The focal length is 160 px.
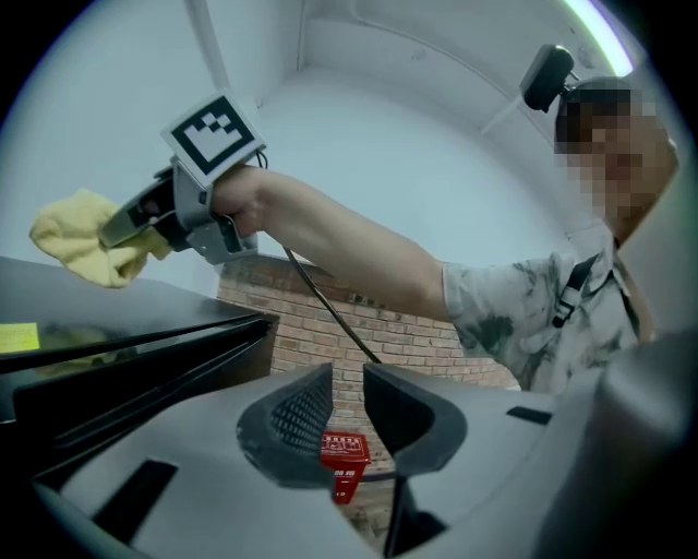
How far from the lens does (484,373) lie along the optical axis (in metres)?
0.954

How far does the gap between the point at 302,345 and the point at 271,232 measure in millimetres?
730

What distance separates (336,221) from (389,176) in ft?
2.595

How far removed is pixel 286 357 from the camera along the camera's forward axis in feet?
2.480

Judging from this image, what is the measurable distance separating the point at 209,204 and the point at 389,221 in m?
0.719

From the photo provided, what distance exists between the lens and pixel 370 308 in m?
0.844

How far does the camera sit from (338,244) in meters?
0.161

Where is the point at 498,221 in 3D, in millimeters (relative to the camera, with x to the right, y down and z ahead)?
(1075, -433, 903)

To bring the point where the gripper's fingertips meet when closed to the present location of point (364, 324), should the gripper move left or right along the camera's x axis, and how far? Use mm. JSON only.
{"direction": "right", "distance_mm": 73}

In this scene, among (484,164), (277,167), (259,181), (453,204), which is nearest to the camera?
(259,181)

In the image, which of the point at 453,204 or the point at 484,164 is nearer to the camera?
the point at 453,204

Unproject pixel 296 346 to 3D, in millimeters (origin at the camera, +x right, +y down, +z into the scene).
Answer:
(-265, 327, 770)

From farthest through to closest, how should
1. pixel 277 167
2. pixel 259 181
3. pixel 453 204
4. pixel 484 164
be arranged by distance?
1. pixel 484 164
2. pixel 453 204
3. pixel 277 167
4. pixel 259 181

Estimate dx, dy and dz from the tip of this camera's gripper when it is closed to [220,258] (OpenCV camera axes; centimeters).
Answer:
(-14.6, -7.8, 4.1)

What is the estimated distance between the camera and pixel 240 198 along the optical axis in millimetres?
127

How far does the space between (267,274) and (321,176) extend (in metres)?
0.537

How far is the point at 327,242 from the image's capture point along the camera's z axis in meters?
0.162

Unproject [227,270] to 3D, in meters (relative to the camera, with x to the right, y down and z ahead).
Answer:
(-0.626, -0.057, 0.734)

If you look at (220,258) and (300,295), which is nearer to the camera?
(220,258)

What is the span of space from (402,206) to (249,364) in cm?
83.0

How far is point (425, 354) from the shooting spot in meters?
0.879

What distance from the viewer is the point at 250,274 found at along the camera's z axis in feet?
2.474

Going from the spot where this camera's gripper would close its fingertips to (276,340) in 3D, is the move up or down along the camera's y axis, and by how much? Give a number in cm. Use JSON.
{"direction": "down", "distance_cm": 24.0}

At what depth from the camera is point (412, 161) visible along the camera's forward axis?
788mm

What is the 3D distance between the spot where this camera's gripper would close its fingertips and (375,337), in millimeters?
780

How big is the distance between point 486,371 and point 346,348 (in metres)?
1.149

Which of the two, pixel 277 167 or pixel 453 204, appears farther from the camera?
pixel 453 204
